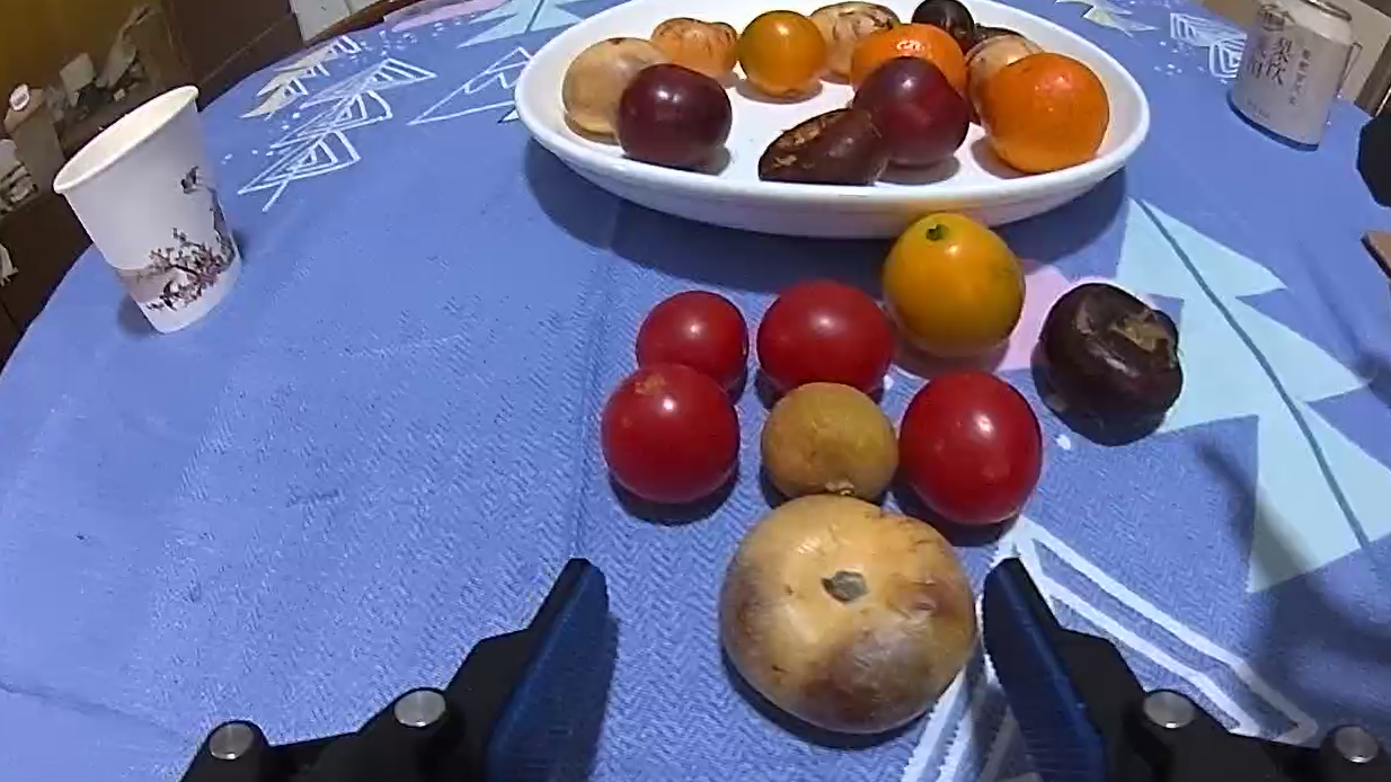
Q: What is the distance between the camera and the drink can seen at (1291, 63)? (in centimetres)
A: roughly 27.4 centimetres
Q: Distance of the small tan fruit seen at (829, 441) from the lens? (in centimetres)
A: roughly 13.8 centimetres
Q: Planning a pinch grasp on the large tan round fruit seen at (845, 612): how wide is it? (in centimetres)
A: roughly 4.3 centimetres
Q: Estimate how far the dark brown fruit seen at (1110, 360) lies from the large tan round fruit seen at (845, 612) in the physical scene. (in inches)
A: roughly 3.7 inches
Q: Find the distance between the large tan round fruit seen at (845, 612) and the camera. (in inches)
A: roughly 4.2 inches
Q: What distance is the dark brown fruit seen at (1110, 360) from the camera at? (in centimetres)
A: roughly 15.6 centimetres
